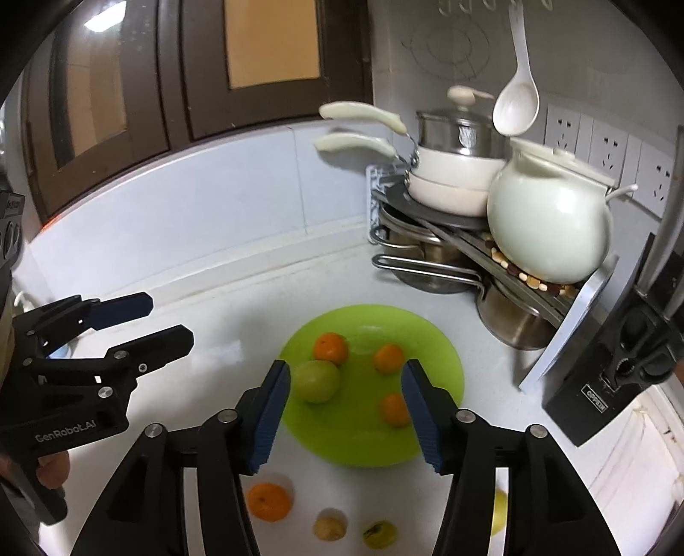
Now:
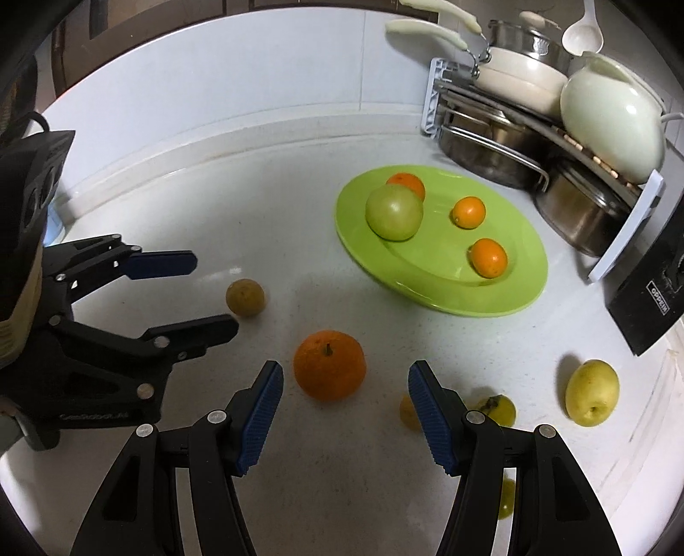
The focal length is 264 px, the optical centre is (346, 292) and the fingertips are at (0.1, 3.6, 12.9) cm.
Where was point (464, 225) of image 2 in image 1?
[384, 372]
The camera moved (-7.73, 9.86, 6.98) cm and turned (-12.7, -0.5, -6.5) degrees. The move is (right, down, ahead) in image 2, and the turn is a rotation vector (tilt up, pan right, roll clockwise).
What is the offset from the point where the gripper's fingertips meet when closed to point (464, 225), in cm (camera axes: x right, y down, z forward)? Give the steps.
Same point in image 1: (384, 372)
Lens distortion: too large to triangulate
Estimated depth ≈ 23.9 cm
Right of the camera ≈ 11.8 cm
Down from the camera ≈ -6.8 cm
From the fingertips = (right, down, depth) - fingertips = (11.8, -6.8, 23.9) - (0.1, 3.6, 12.9) = (11.7, -10.4, 11.0) cm
Between the fingers? no
